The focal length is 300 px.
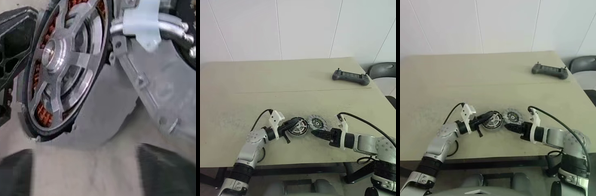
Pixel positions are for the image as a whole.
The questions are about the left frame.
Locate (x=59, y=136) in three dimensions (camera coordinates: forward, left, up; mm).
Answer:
(158, 20, -21)

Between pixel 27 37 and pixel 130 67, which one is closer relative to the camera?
pixel 130 67

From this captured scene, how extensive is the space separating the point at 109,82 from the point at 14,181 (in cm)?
8.5

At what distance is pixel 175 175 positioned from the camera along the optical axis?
0.247ft

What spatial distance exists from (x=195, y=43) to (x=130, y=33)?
2.7 cm

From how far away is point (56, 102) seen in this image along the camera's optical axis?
167mm

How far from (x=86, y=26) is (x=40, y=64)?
0.038 metres

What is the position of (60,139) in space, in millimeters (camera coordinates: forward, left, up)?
(160, 20, -23)

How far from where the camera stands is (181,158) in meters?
0.086

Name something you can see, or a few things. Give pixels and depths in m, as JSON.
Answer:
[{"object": "small white clip", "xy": [144, 17], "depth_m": 0.131}]

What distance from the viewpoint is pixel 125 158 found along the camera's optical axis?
152mm

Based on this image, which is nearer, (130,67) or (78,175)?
(130,67)

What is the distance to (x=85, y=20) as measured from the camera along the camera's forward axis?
16.9 cm

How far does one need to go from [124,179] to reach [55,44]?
0.084 meters

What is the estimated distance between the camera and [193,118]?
4.37 inches

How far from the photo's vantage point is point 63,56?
169 millimetres

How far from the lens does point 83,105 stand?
0.147 meters

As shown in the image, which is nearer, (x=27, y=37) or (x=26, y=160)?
(x=26, y=160)
